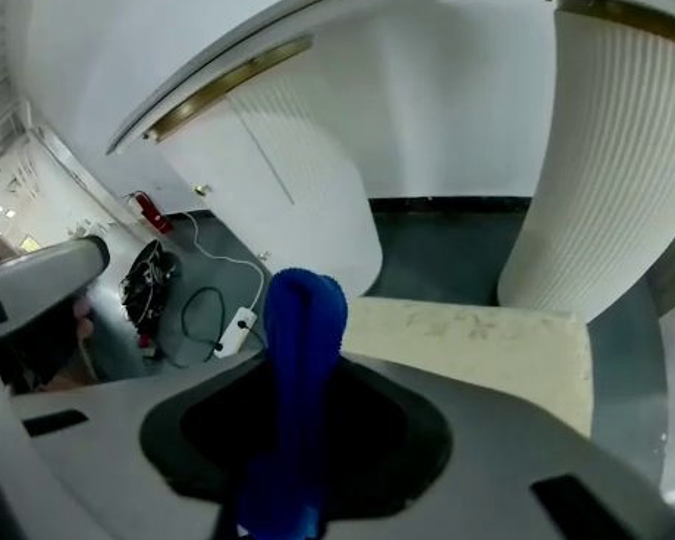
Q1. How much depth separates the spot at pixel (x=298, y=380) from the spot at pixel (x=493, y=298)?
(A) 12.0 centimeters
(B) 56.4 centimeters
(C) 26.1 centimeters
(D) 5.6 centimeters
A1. B

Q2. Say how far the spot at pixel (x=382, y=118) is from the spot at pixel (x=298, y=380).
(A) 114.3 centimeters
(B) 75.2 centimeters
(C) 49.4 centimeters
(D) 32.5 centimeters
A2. B

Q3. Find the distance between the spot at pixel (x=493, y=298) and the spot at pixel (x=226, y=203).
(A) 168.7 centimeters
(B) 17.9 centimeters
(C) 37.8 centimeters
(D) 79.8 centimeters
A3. D

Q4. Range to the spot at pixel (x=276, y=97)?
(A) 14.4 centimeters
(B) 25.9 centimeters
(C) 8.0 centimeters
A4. B

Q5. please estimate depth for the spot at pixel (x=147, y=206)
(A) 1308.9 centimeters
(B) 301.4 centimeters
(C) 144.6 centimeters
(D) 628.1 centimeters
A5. C

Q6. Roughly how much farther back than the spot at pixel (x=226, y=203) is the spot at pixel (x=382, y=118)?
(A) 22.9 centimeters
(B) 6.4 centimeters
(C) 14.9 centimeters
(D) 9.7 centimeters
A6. A

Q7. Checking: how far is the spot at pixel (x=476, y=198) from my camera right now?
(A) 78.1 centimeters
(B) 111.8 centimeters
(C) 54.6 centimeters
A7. A

